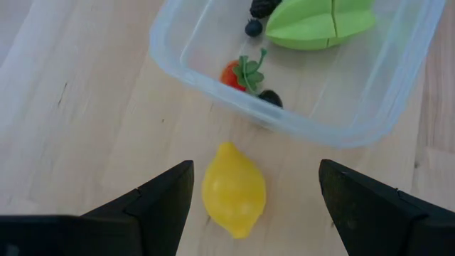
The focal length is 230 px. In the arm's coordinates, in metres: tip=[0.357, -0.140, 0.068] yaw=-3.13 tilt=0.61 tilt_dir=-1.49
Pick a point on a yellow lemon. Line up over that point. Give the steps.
Yellow lemon: at (234, 182)
Spot straight below the gripper: (248, 176)
Gap right in the picture ≈ -0.009 m
Gap up in the picture ≈ -0.004 m
Picture right, in the arm's axes = (cos(yaw), sin(yaw)) = (cos(-3.13), sin(-3.13)) = (-1.000, -0.012)
Picture up, in the arm's axes = (-sin(yaw), cos(yaw)) = (0.012, -1.000)
Move = gap right × picture right + gap up × picture up = -0.009 × (-1.000, -0.012) + (-0.004) × (0.012, -1.000) = (0.009, 0.004) m
Target = tip + move = (0.357, -0.140) + (0.009, 0.004) = (0.366, -0.136) m
Distance to move = √(0.009² + 0.004²) = 0.010 m
Lined up to begin with (within 0.02 m)? 0.010 < 0.02, so yes
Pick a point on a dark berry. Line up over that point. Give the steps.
Dark berry: at (253, 28)
Spot straight below the gripper: (248, 176)
Gap right in the picture ≈ 0.007 m
Gap up in the picture ≈ 0.123 m
Picture right, in the arm's axes = (cos(yaw), sin(yaw)) = (cos(-3.13), sin(-3.13)) = (-1.000, -0.012)
Picture up, in the arm's axes = (-sin(yaw), cos(yaw)) = (0.012, -1.000)
Move = gap right × picture right + gap up × picture up = 0.007 × (-1.000, -0.012) + 0.123 × (0.012, -1.000) = (-0.006, -0.123) m
Target = tip + move = (0.357, -0.140) + (-0.006, -0.123) = (0.351, -0.263) m
Distance to move = √((-0.006)² + (-0.123)²) = 0.123 m
Lined up to begin with (within 0.02 m)? 0.123 ≥ 0.02, so no
